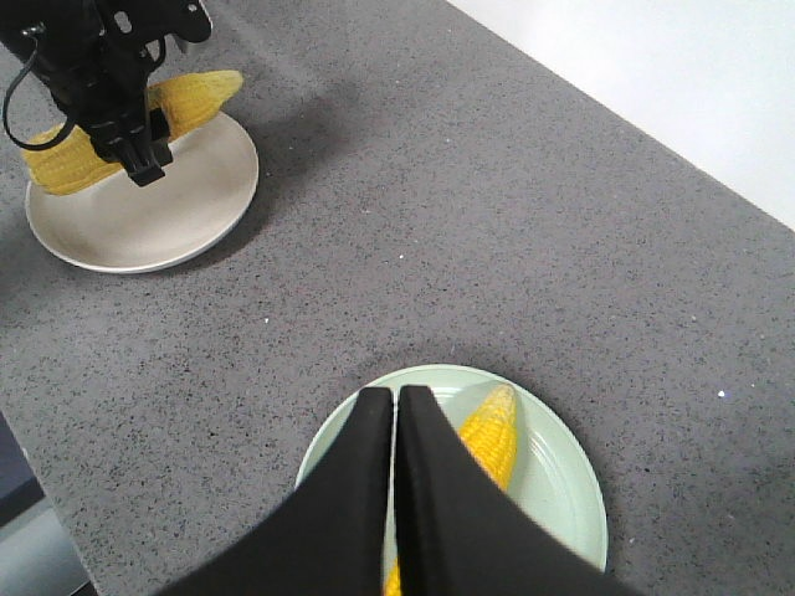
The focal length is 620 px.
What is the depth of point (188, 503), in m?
0.42
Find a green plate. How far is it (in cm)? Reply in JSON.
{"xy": [553, 487], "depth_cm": 41.4}
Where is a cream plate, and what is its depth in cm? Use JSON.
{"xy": [114, 226], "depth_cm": 53.3}
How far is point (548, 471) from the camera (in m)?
0.42
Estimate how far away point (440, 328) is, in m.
0.49
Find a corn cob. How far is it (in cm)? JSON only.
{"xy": [487, 433], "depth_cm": 39.5}
